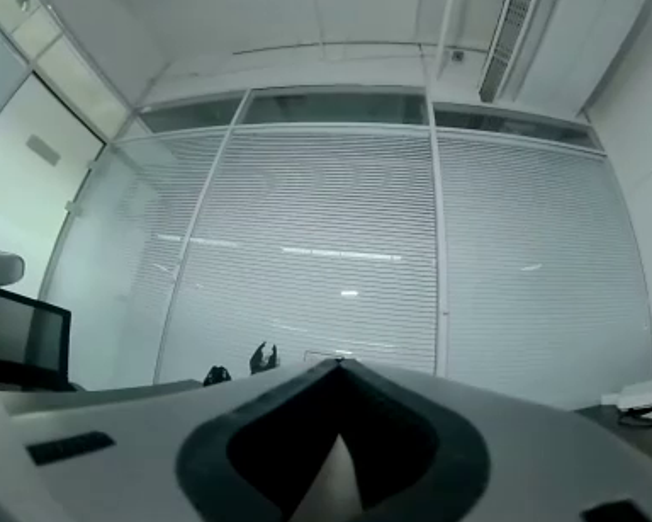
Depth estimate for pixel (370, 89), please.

149.8 cm

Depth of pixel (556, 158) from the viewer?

113.0 cm

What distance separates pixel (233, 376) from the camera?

105.9 cm

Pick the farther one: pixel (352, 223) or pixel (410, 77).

pixel (410, 77)

